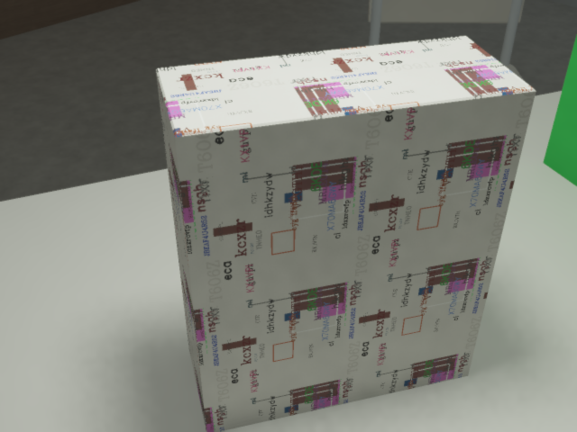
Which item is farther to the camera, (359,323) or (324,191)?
(359,323)

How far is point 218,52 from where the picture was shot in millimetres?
3180

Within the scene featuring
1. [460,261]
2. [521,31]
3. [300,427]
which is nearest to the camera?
[460,261]

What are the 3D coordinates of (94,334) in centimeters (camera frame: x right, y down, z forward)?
(-12.3, 7.5, 43.0)

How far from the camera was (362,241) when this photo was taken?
1.044ft

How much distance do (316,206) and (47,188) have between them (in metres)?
2.120

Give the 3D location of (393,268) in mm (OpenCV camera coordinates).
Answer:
(51, 26, 334)

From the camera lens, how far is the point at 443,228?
327mm

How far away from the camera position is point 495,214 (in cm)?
33.1

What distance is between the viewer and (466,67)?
31.2cm

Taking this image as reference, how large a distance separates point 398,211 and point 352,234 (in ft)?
0.076

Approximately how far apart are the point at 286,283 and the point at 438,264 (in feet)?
0.260

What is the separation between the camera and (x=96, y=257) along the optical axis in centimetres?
49.1

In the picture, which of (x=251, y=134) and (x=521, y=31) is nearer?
(x=251, y=134)

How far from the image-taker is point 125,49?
3.210 metres

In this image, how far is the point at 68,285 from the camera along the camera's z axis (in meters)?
0.467

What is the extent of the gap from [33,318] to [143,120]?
2.279 m

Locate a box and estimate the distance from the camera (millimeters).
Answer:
[337, 219], 306 millimeters
